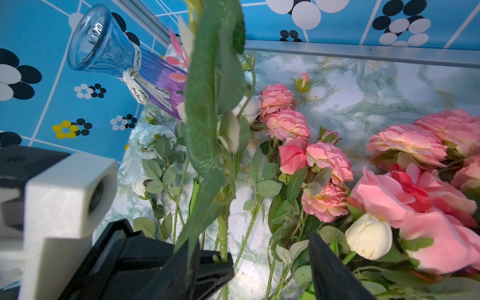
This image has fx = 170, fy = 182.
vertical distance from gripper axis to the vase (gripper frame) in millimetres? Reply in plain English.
I'd say 98 mm up.
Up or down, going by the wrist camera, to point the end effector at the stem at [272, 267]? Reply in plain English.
Camera frame says down.
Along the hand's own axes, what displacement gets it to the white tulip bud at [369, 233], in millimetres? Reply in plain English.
Move 118 mm right, 59 mm down and 51 mm forward.
